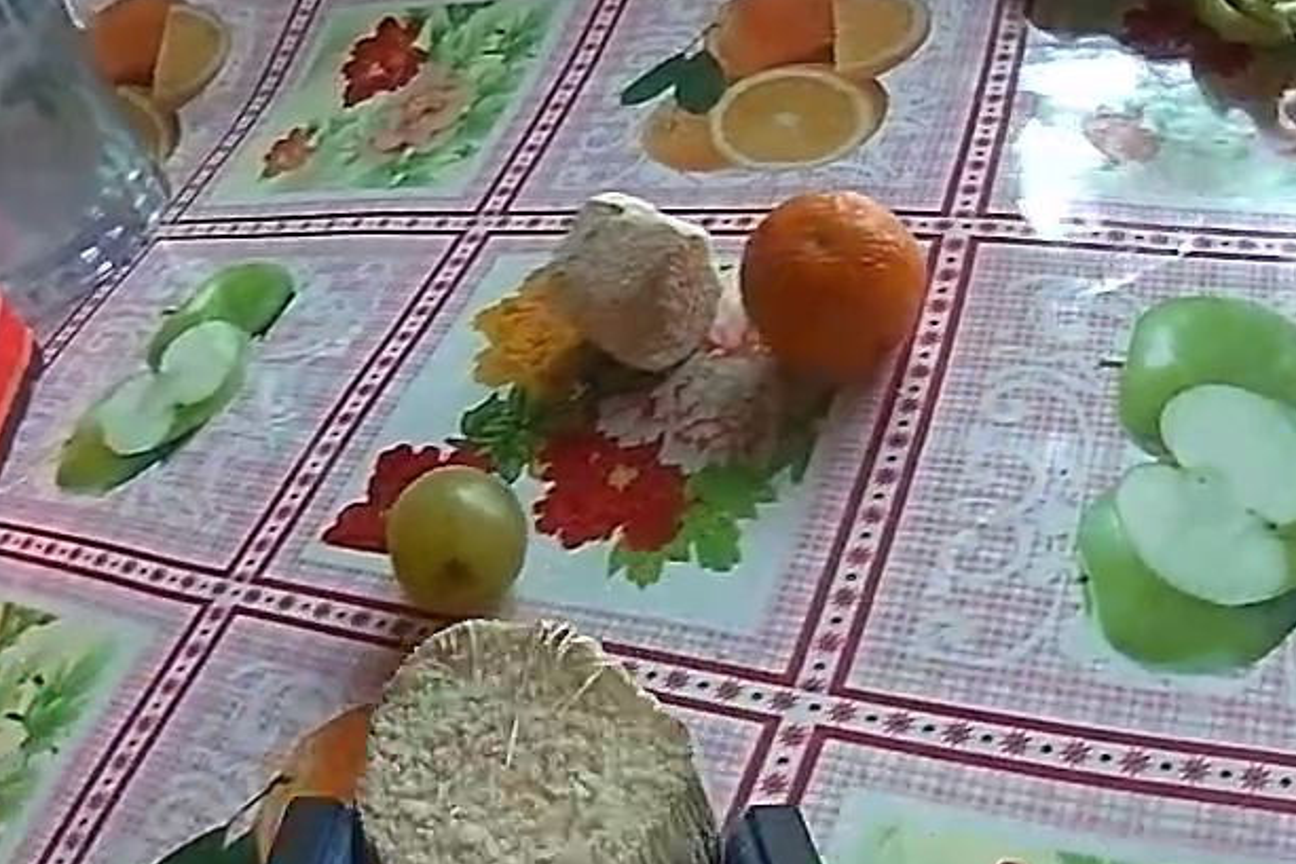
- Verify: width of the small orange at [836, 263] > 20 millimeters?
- yes
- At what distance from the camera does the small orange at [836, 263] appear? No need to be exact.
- Roughly 23 centimeters.
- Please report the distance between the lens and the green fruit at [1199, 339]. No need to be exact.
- It's roughly 23 centimeters from the lens.
